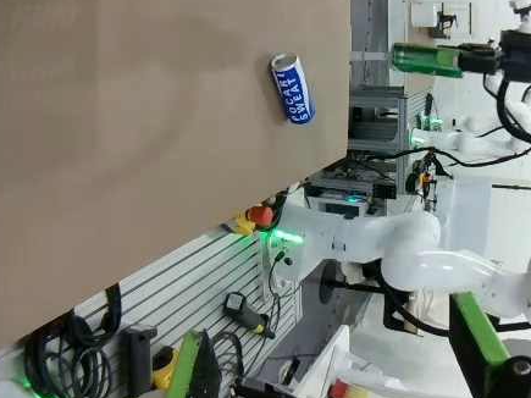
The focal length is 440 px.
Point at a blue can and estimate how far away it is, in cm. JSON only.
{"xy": [292, 88], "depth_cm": 76.9}
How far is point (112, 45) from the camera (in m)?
0.418
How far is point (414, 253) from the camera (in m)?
0.967
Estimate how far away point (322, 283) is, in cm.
365.5
